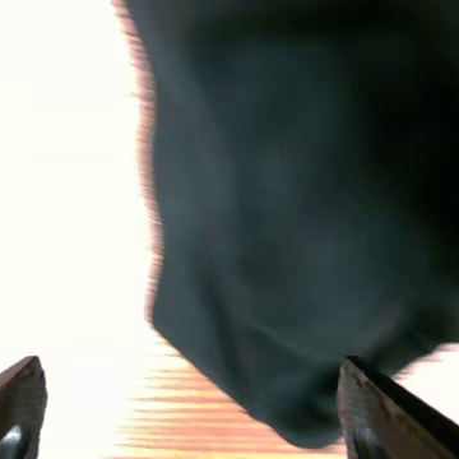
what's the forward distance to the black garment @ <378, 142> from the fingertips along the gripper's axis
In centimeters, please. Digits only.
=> 8.3
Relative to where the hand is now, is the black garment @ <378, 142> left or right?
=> right
